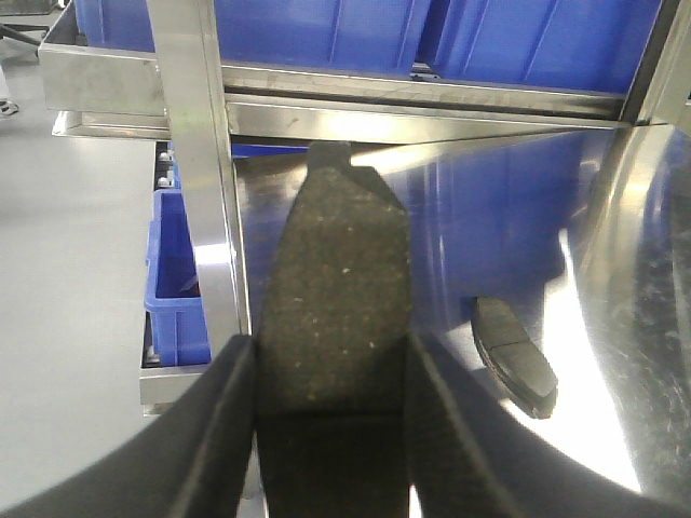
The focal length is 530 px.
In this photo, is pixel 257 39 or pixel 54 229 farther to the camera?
pixel 54 229

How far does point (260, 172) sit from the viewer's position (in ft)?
2.040

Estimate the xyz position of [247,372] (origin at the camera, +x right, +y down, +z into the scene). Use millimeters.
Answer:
(-16, 26, 102)

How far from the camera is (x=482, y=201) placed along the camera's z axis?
23.01 inches

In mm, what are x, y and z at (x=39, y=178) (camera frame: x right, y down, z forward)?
(-1119, -223, 2047)

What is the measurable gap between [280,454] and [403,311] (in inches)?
1.55

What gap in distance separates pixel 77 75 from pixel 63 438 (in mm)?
940

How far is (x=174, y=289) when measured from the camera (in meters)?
1.091

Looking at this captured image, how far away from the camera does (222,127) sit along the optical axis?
61.1cm

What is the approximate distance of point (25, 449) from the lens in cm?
117.9

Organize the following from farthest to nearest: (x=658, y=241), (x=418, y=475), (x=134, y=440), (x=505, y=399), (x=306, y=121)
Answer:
(x=306, y=121) → (x=658, y=241) → (x=505, y=399) → (x=418, y=475) → (x=134, y=440)

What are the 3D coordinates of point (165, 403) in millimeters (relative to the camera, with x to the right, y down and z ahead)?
(-308, 306, 987)

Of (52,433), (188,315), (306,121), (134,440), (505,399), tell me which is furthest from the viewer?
(52,433)

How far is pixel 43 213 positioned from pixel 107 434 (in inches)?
38.62

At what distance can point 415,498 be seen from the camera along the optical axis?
0.120 metres

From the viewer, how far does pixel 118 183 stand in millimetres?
2033

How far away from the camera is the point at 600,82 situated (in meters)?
0.809

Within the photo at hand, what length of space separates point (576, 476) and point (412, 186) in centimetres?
54.8

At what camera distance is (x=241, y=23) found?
27.22 inches

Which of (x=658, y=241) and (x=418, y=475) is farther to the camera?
(x=658, y=241)

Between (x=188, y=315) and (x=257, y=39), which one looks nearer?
(x=257, y=39)

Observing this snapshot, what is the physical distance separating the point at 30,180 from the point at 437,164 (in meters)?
1.890

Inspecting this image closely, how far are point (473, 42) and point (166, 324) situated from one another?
63.5 centimetres
